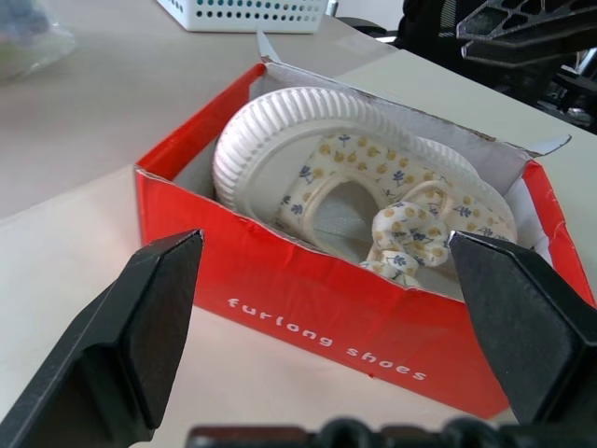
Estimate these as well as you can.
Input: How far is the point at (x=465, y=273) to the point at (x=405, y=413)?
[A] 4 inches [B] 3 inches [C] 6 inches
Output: A
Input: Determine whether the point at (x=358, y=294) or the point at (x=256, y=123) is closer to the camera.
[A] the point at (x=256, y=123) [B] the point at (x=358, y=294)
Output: B
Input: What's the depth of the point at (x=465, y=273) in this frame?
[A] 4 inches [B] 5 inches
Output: A
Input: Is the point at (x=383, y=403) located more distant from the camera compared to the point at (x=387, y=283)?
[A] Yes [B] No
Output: A
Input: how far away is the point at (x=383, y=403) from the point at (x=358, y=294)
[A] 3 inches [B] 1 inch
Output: A
